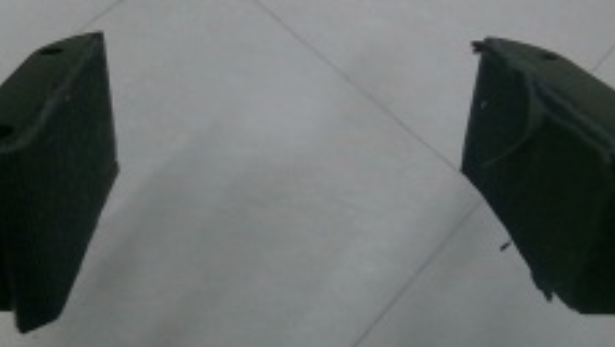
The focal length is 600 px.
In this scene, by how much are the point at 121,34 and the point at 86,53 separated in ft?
0.16

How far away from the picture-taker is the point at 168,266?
11.9 centimetres

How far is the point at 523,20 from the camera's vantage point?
0.15 meters

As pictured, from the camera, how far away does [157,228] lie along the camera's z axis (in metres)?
0.12

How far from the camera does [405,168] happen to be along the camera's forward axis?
0.13m

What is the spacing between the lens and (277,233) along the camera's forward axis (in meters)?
0.12

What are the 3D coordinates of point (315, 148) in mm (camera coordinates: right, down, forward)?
(1, -6, 132)

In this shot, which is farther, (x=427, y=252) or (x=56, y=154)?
(x=427, y=252)

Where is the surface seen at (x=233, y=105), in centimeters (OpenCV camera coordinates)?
(-1.7, -1.6, 13.3)

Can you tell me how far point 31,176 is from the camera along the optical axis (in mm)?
71

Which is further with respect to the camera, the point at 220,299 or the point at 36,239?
the point at 220,299

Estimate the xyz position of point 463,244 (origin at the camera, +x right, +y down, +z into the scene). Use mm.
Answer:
(32, 14, 127)

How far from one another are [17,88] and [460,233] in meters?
0.09

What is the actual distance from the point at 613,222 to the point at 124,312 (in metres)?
0.09

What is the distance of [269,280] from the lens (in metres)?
0.12

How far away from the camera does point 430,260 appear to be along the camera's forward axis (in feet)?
0.41

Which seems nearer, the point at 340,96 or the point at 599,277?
the point at 599,277

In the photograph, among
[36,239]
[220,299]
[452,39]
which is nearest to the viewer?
[36,239]

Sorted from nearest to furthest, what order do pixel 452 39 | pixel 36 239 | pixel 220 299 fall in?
1. pixel 36 239
2. pixel 220 299
3. pixel 452 39

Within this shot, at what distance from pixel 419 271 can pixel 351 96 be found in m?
0.04

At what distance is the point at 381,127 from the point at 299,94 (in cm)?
2.0

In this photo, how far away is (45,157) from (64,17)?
0.08 m

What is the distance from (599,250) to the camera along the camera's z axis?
82 millimetres
